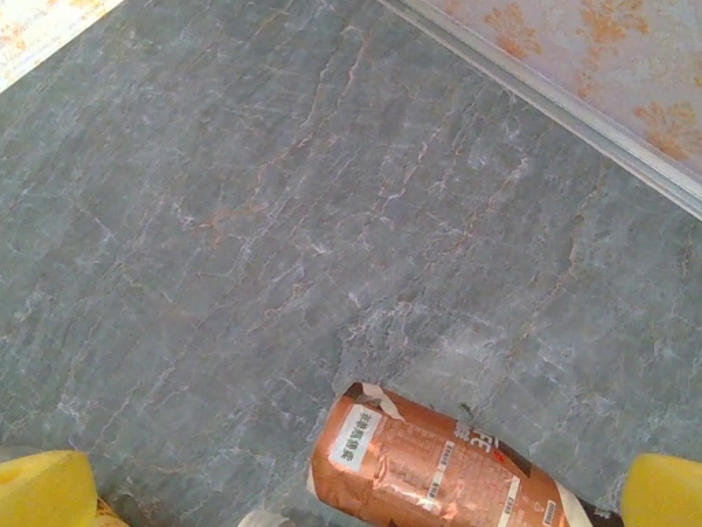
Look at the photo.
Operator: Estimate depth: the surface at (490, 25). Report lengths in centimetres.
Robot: 42.6
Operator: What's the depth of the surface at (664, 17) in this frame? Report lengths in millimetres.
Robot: 301
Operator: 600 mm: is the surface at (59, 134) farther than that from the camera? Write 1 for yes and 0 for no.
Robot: 0
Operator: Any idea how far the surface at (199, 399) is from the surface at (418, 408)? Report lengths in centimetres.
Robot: 14.2
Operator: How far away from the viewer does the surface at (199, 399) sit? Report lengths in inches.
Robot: 12.5
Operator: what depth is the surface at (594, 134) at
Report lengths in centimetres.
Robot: 33.3
